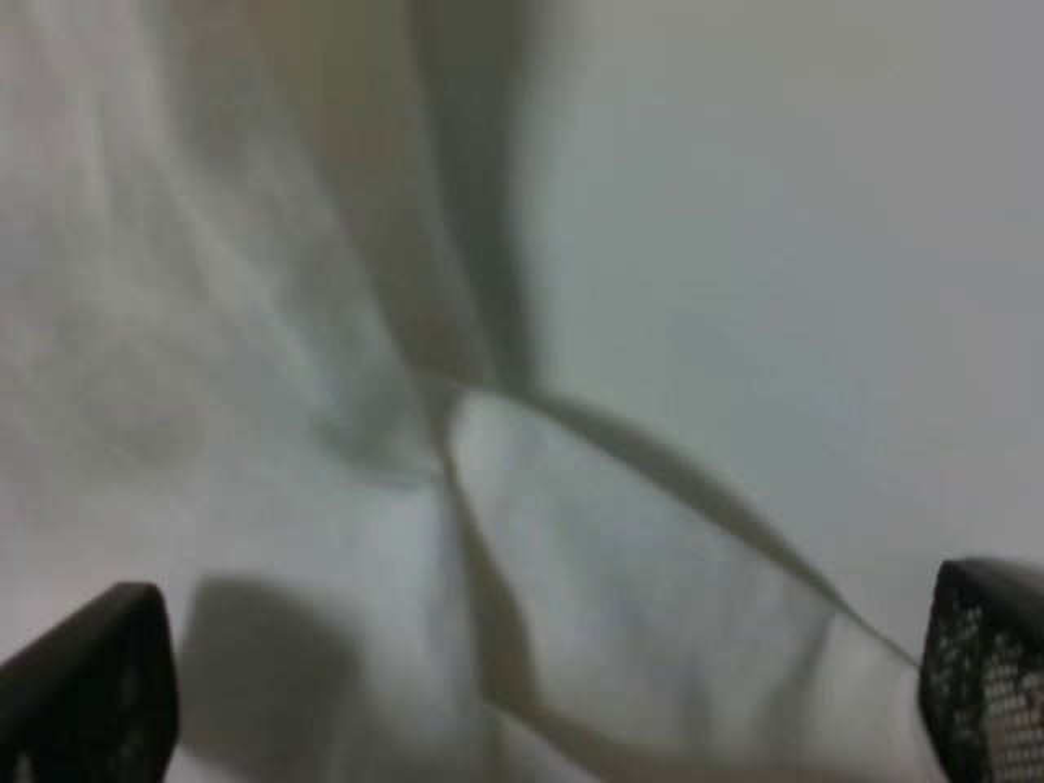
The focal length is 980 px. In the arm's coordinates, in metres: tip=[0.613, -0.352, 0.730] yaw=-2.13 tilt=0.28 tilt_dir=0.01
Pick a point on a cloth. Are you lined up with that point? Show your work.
Cloth: pixel (465, 599)
Where the gripper would land: (557, 649)
Offset right in the picture ≈ -0.011 m
Offset up in the picture ≈ 0.007 m
Picture right, in the arm's axes = (cos(yaw), sin(yaw)) = (cos(-2.13), sin(-2.13)) = (-0.531, -0.848)
Picture up, in the arm's axes = (-sin(yaw), cos(yaw)) = (0.848, -0.531)
Move = offset right × picture right + offset up × picture up = -0.011 × (-0.531, -0.848) + 0.007 × (0.848, -0.531) = (0.012, 0.006) m
New position = tip + move = (0.613, -0.352) + (0.012, 0.006) = (0.625, -0.346) m
Distance to move = √(0.012² + 0.006²) = 0.013 m
Lined up (within 0.02 m)? 0.013 < 0.02, so yes
